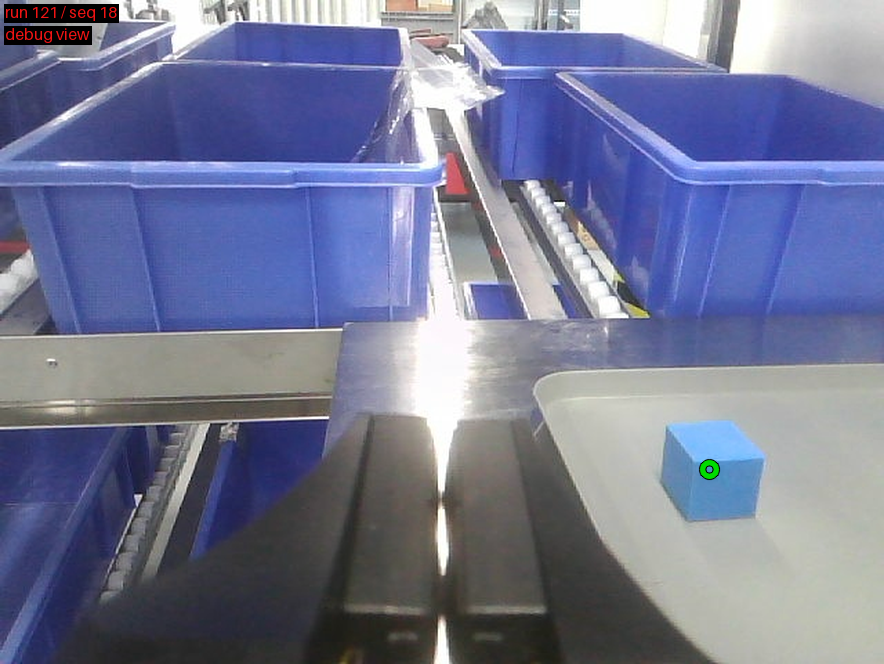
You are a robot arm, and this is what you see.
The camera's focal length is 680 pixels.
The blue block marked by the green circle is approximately 4.7 cm in width.
